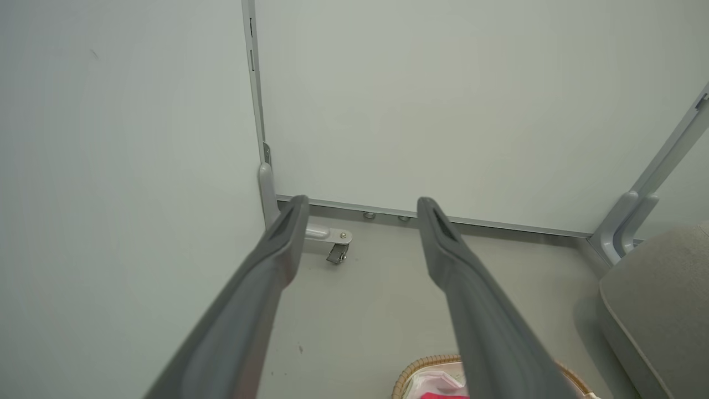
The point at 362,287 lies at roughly 24.8 inches from the camera.
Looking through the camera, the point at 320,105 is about 23.2 inches away.
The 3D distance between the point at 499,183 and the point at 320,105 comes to 19.0 inches.
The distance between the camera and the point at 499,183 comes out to 26.8 inches.
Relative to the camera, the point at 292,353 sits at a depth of 19.7 inches.
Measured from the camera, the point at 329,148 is 25.6 inches away.
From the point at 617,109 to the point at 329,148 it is 25.2 inches.
